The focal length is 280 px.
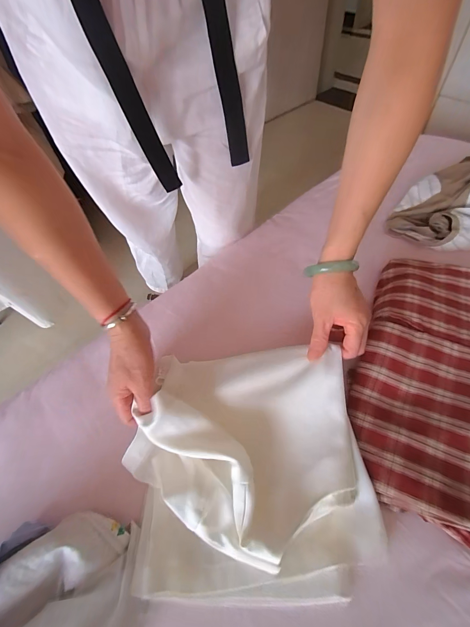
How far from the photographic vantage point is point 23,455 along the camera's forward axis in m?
0.375

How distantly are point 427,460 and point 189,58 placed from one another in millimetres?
580

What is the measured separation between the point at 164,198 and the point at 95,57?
313 mm

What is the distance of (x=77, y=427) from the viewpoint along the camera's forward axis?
391mm

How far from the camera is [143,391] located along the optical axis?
1.071 feet

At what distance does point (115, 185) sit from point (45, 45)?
21.7 centimetres

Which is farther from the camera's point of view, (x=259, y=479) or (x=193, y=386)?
(x=193, y=386)

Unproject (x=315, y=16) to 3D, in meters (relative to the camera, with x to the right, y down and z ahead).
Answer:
(0.451, -1.659, 1.591)

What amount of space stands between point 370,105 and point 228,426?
0.377 meters

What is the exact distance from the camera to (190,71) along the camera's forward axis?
399 millimetres

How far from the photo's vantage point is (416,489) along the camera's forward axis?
28.9 cm

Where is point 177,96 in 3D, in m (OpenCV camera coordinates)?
(-0.084, -0.318, 0.416)

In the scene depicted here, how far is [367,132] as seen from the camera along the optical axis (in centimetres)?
29.6

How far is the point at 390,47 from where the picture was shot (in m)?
0.256

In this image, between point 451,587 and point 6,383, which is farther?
point 6,383

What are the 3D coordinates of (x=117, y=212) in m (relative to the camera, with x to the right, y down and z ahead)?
(-0.247, -0.211, 0.596)

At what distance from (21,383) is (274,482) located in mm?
1046

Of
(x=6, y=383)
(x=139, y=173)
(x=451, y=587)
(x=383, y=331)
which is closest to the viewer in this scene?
(x=451, y=587)

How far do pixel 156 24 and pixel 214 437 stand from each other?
487 millimetres

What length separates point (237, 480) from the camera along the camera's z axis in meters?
0.297

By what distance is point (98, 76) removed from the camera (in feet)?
1.224

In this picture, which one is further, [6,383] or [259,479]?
[6,383]

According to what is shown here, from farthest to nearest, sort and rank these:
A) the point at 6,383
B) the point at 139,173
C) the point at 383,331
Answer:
1. the point at 6,383
2. the point at 139,173
3. the point at 383,331
